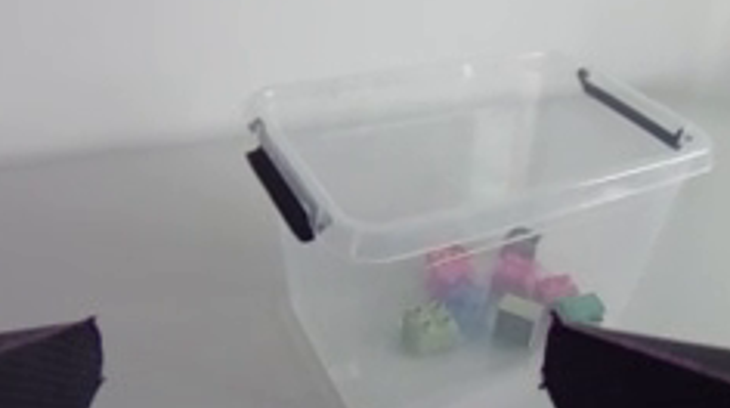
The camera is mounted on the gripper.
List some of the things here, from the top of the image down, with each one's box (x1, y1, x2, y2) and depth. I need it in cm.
colorful toy block: [427, 247, 473, 300]; 39.0 cm
colorful toy block: [492, 250, 538, 297]; 41.3 cm
colorful toy block: [442, 281, 495, 340]; 41.7 cm
colorful toy block: [492, 294, 548, 349]; 45.5 cm
colorful toy block: [402, 303, 461, 355]; 41.9 cm

